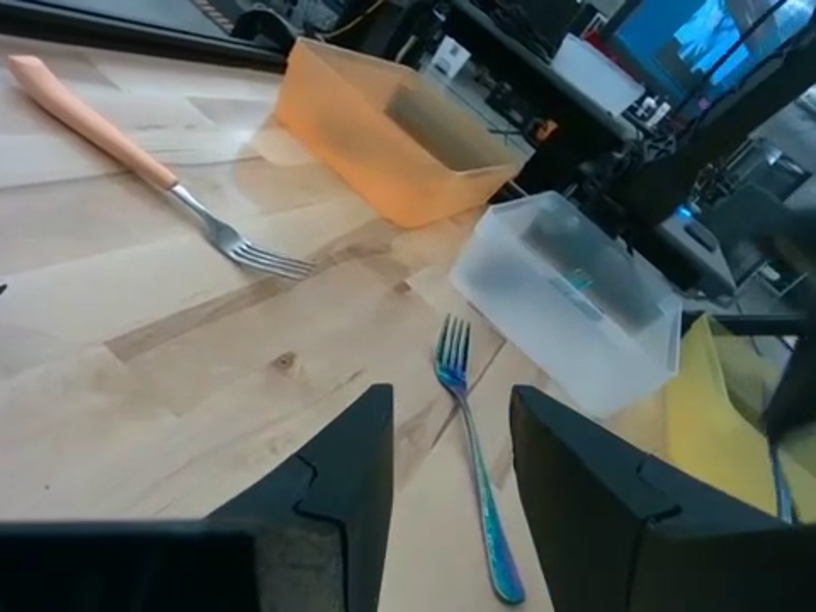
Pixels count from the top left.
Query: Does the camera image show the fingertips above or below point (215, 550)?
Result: Above.
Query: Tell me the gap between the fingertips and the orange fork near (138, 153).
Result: 0.277 m.
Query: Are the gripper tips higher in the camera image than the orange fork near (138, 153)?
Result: No.
